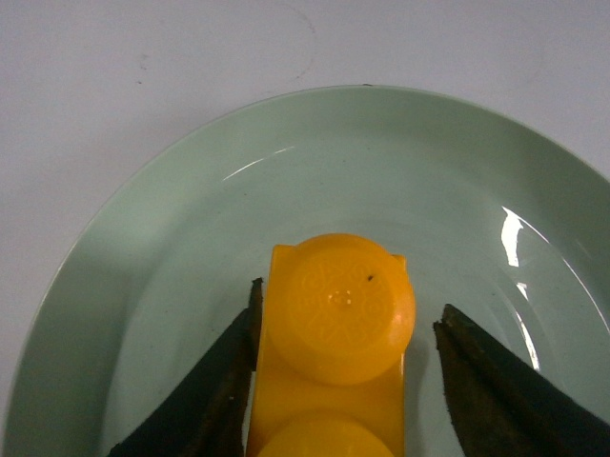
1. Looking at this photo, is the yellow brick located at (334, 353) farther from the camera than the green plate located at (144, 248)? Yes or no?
No.
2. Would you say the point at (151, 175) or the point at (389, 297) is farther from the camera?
The point at (151, 175).
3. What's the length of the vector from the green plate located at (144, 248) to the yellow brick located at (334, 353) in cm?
7.8 cm.
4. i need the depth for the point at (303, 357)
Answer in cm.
6.9 cm.
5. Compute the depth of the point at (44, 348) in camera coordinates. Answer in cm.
9.9 cm.
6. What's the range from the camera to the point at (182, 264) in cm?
12.3 cm.
